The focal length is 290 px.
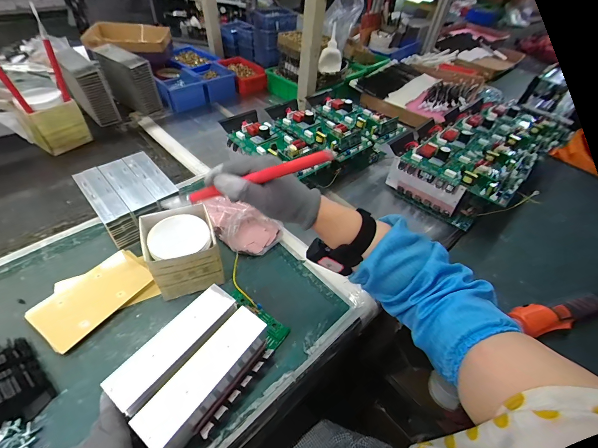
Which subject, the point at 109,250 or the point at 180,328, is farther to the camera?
the point at 109,250

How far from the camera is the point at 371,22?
4.418 feet

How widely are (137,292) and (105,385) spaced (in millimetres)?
192

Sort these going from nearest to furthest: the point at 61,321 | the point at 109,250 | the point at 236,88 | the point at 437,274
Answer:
1. the point at 437,274
2. the point at 61,321
3. the point at 109,250
4. the point at 236,88

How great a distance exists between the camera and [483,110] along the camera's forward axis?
875 millimetres

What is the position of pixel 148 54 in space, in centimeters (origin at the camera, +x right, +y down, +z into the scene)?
(-54.8, -61.7, 106.0)

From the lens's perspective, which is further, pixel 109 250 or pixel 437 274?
pixel 109 250

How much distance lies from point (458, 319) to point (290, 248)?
0.345 meters

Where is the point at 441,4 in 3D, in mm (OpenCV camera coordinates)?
(573, -881, 1167)

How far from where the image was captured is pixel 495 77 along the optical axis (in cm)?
119.7

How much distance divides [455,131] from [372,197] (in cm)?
28.6

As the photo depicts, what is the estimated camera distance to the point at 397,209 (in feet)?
2.378

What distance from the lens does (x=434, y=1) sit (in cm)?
126.2

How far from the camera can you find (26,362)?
0.399 meters

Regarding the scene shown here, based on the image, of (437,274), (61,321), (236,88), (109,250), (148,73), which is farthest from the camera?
(236,88)

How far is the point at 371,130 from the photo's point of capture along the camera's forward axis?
0.723 meters

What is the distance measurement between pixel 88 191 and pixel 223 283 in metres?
0.313

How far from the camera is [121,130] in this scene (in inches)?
33.81

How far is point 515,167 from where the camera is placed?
2.227 ft

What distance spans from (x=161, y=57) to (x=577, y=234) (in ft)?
4.798

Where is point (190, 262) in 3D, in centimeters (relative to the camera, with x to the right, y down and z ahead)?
(-16.9, 6.1, 45.2)

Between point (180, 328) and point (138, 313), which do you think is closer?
point (180, 328)

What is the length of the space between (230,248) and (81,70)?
66.0cm
